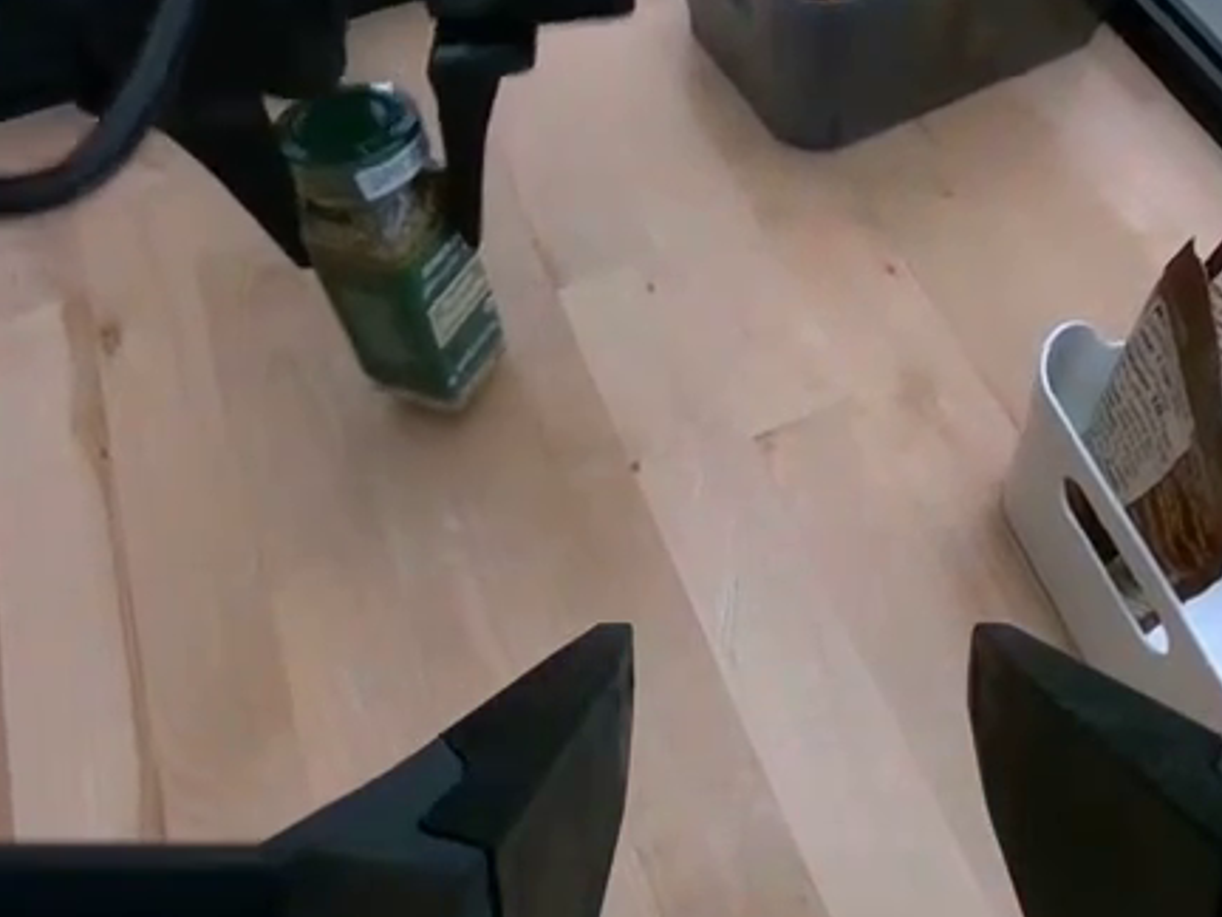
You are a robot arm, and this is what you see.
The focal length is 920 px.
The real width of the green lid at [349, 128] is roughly 42 millimetres.
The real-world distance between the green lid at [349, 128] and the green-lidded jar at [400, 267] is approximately 43 millimetres.
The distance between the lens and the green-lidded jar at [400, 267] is 298 millimetres.
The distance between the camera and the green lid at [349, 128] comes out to 276 millimetres.
